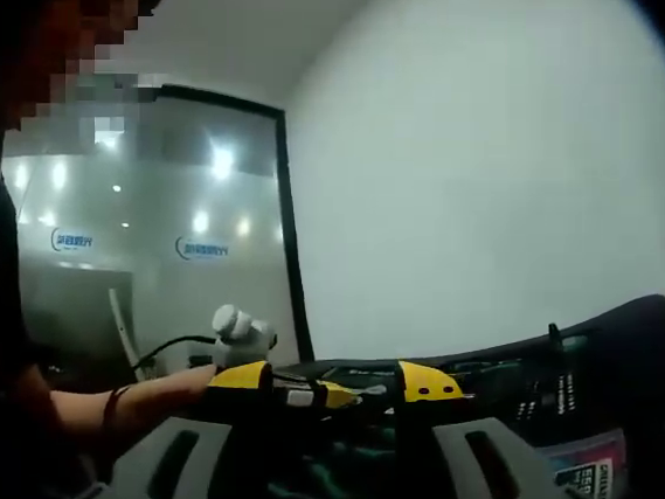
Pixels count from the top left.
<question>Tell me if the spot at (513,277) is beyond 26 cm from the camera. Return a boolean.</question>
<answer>true</answer>
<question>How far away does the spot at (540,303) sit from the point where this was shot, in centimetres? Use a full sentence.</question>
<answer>Looking through the camera, the spot at (540,303) is about 39.0 cm away.</answer>
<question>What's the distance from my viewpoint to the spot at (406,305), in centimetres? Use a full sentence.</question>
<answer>The distance between the lens and the spot at (406,305) is 69.9 cm.</answer>
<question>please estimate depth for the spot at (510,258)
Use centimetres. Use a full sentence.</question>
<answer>Relative to the camera, the spot at (510,258) sits at a depth of 46.3 cm.</answer>
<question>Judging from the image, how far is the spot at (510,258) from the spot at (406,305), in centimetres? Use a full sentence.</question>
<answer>Measured point to point, the spot at (510,258) and the spot at (406,305) are 33.7 cm apart.</answer>
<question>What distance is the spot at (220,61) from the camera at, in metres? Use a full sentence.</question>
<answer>From the viewpoint of this photo, the spot at (220,61) is 1.064 m away.</answer>
